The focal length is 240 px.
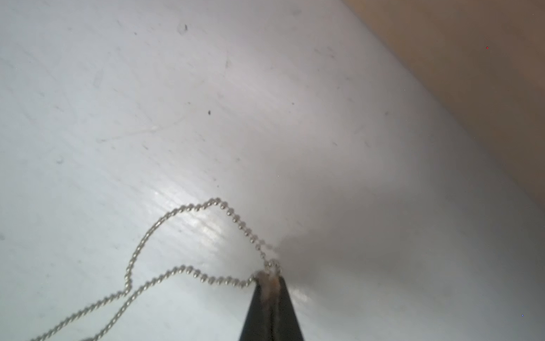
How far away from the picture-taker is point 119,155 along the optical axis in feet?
0.332

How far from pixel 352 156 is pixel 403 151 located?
0.81 inches

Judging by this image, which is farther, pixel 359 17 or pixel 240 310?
pixel 240 310

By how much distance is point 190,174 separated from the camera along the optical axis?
10.2cm

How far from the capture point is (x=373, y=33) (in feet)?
0.298

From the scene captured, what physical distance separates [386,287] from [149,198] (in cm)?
11.1

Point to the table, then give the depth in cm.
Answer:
(72, 72), 9.5 cm

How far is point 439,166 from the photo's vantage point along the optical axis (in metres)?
0.100

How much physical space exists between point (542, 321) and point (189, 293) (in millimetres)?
158

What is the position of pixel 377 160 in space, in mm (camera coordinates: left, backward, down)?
(-44, -100, -4)

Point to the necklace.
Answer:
[191,208]

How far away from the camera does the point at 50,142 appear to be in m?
0.100

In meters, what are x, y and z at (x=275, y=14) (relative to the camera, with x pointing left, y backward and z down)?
(-0.001, -0.090, -0.058)

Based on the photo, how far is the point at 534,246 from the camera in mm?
105

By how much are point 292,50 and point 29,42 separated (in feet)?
0.359

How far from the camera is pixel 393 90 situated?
9.5 cm

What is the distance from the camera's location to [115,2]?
90 millimetres
